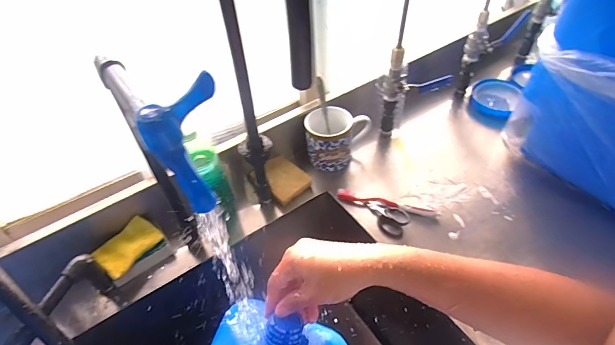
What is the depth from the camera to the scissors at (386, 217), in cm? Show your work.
Edge pixels: (363, 203), (405, 225)
True size across the view ≈ 8.7 cm
Size in the image = √((405 - 363)² + (225 - 203)²) = 47 px
Focal length ≈ 370 px
Distance from the camera = focal length × true size / size in the image = 370 × 8.7 / 47 = 68.5 cm
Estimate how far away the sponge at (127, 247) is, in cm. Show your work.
Edge pixels: (102, 268), (154, 224)
True size across the view ≈ 11.3 cm
Size in the image = √((154 - 102)² + (268 - 224)²) = 68 px
Distance from the camera = focal length × true size / size in the image = 370 × 11.3 / 68 = 61.5 cm
